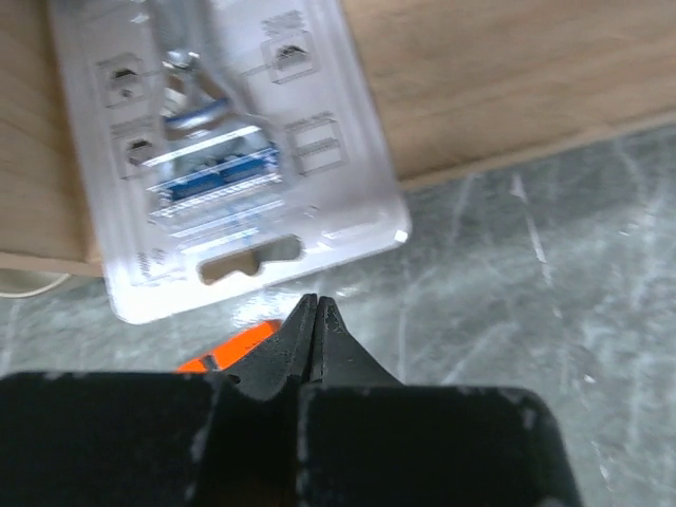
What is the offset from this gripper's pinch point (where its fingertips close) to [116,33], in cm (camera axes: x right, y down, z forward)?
(-7.5, -10.0, 0.1)

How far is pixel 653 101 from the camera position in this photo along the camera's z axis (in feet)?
0.433

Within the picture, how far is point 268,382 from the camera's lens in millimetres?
73

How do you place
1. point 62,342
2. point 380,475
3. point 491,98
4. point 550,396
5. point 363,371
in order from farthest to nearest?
point 62,342 > point 550,396 > point 491,98 > point 363,371 > point 380,475

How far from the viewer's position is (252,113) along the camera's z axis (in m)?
0.143

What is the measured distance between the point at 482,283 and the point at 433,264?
0.138 ft

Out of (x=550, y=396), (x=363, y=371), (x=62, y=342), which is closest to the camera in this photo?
(x=363, y=371)

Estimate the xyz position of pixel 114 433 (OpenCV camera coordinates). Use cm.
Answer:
(-1.7, 1.3, 3.1)

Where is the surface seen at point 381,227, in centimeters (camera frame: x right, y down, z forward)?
(1.5, -0.9, 13.6)

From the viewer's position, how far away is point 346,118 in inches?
5.54

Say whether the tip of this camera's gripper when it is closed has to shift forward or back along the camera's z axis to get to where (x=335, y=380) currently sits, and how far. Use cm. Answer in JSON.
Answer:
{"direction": "back", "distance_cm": 7.4}

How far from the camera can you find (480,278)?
340 mm

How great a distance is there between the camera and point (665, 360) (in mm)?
319

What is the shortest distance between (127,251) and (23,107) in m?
0.057

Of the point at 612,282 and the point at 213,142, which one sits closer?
the point at 213,142

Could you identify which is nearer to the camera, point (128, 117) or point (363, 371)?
point (363, 371)

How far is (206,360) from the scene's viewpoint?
1.095 feet

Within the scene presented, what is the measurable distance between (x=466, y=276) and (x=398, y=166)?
226 millimetres

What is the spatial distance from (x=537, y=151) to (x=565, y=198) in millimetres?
238

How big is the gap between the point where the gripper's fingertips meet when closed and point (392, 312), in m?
0.204

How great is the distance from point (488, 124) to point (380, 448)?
0.426 feet

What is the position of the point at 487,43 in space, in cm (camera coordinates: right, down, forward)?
(5.1, -7.2, 13.9)

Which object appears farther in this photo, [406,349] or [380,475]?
[406,349]

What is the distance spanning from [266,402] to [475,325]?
32.1 cm

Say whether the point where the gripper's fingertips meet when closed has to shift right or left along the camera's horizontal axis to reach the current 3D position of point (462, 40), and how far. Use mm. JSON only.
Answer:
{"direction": "right", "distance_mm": 49}

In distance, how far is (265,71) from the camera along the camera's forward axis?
0.473 ft

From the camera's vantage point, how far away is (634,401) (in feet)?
1.043
